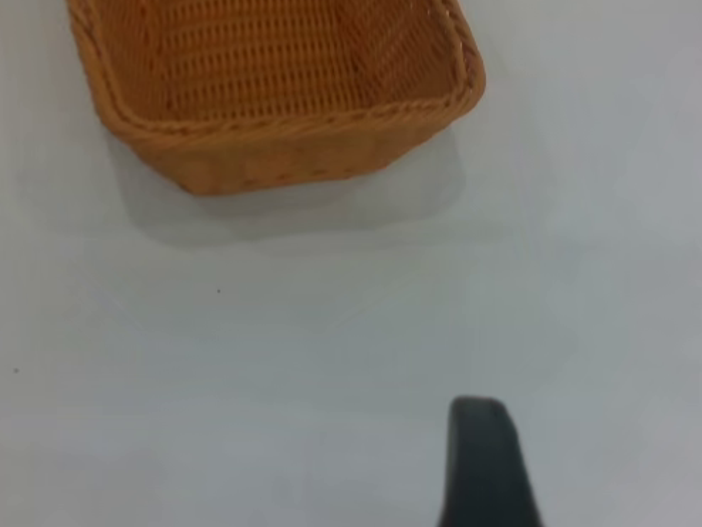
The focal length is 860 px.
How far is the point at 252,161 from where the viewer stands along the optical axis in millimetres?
433

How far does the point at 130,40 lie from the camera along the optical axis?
0.489 meters

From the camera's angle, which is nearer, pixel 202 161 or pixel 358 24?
pixel 202 161

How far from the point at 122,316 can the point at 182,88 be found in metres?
0.152

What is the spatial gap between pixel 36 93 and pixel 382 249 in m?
0.233

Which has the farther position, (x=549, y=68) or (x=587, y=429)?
(x=549, y=68)

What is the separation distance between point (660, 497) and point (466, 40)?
0.827 feet

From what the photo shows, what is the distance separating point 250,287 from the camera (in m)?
0.476

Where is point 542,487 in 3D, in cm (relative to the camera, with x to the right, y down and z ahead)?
(9.5, 11.2, 44.0)

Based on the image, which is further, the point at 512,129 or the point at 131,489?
the point at 512,129

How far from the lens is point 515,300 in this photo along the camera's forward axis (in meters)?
0.493

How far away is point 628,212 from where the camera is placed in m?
0.532

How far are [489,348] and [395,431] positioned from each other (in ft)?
0.237

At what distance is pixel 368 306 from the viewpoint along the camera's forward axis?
480mm

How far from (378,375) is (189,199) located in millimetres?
151

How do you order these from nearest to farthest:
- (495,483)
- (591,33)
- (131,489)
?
(495,483) → (131,489) → (591,33)

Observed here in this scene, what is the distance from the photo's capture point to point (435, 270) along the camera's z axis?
1.628 ft

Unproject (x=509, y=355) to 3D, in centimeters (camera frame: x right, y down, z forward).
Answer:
(8.6, 5.0, 47.5)

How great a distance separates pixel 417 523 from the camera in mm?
424

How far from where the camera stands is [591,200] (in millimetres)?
534

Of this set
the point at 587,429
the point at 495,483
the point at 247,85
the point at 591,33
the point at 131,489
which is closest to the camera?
the point at 495,483

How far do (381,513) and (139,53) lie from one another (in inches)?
11.53

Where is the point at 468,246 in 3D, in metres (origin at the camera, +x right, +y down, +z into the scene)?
(0.068, -0.010, 0.507)
